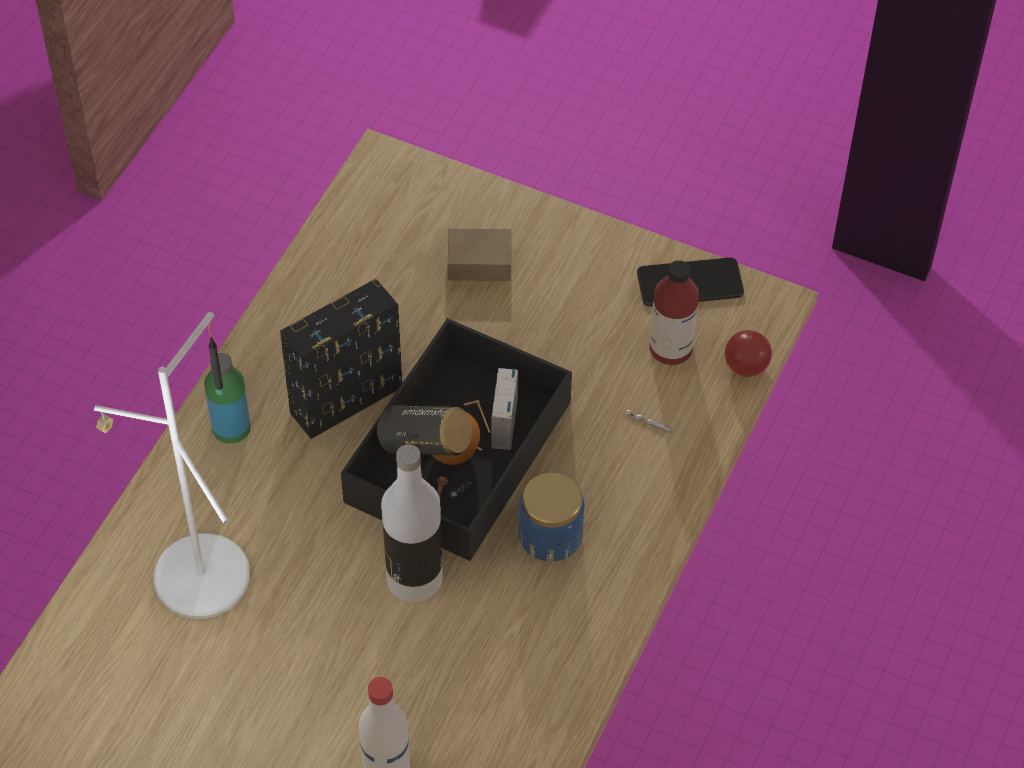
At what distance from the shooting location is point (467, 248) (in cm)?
350.3

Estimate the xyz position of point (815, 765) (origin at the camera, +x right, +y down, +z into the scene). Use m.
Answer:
(0.510, 0.642, 3.992)

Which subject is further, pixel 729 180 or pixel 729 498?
pixel 729 180

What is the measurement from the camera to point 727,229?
466.4 cm

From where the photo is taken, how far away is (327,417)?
333.6cm

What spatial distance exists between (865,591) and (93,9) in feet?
5.767

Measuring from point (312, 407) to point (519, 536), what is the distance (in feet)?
1.118

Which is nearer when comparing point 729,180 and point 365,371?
point 365,371

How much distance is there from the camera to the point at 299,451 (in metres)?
3.339

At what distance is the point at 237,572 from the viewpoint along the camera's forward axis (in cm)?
320.7

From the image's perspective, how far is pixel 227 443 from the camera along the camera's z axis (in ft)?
10.977

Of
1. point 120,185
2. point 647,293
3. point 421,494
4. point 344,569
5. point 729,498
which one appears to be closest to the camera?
point 421,494

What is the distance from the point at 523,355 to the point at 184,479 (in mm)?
572

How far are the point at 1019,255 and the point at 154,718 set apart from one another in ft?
7.302

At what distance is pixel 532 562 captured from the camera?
10.617 ft

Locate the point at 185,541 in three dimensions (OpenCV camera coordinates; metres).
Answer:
(-0.445, 0.215, 3.235)

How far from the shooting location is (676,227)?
4666 millimetres
